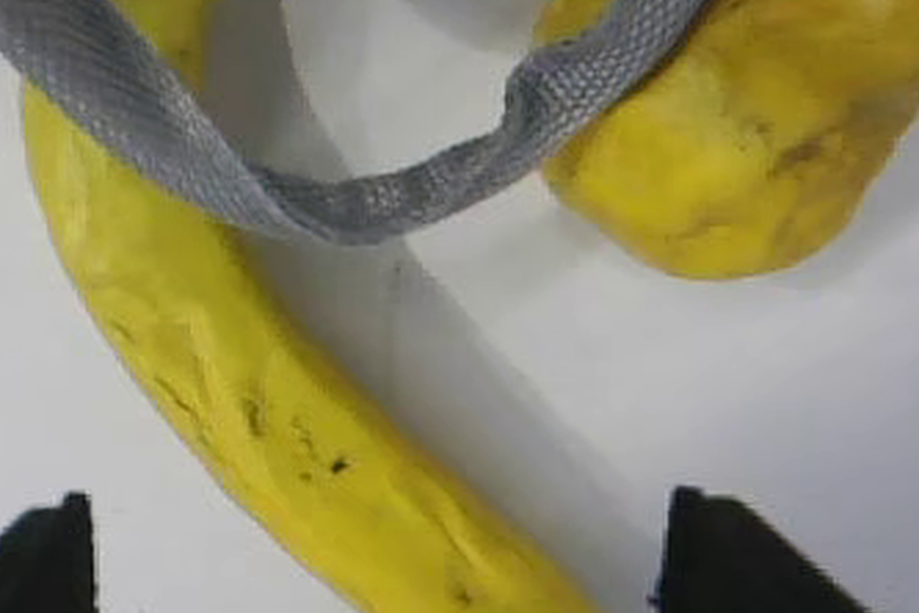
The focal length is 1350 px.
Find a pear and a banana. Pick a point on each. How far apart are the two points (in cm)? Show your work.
Pear: at (763, 92), depth: about 21.9 cm
Banana: at (285, 382), depth: about 23.7 cm
Difference across the image: about 9.2 cm
Depth difference = 23.7 - 21.9 = 1.8 cm
Total distance = sqrt(difference across the image^2 + depth difference^2) = sqrt(9.2^2 + 1.8^2) = 9.4 cm
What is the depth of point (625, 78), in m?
0.232
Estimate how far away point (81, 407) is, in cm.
27.9
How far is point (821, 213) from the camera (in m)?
0.221
